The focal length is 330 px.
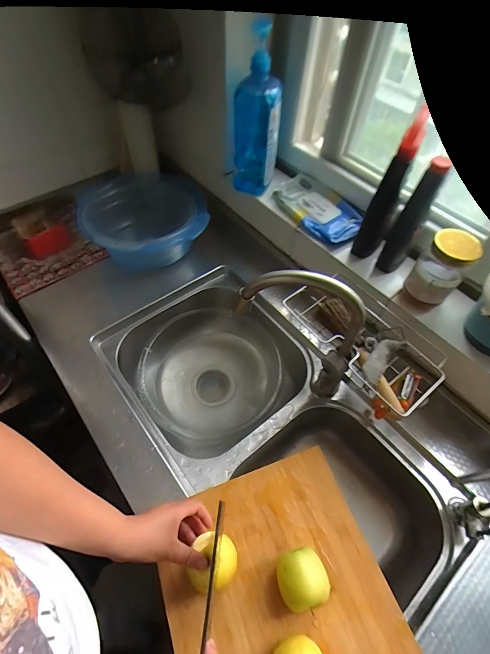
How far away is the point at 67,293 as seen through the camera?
823 millimetres

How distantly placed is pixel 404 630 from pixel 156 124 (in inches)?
43.67

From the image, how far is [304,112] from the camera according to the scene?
2.589 ft

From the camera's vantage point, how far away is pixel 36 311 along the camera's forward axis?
0.84 metres

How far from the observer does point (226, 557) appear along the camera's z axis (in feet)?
1.38

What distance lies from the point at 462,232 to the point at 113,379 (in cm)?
65.4

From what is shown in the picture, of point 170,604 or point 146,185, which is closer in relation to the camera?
point 170,604

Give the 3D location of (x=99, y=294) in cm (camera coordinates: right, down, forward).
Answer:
(-36.5, -8.2, 82.7)

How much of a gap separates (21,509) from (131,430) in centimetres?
27.7

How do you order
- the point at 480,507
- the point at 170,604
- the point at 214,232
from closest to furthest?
the point at 170,604
the point at 480,507
the point at 214,232

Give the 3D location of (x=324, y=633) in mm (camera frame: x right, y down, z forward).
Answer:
(103, 399, 429)

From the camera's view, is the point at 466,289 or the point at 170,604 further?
the point at 466,289

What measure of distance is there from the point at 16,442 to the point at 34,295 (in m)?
0.61

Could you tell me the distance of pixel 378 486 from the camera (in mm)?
639

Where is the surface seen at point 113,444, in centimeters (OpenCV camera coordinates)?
(-22.8, 20.5, 57.3)

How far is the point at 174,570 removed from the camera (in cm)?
45.8

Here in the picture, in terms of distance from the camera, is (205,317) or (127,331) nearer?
(127,331)

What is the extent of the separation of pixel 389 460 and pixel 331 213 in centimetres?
51.2

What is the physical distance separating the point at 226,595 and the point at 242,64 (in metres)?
0.93

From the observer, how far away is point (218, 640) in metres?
0.43

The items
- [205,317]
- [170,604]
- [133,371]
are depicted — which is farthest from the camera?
[205,317]

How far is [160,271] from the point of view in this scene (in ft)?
2.67

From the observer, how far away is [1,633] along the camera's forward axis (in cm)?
18.4
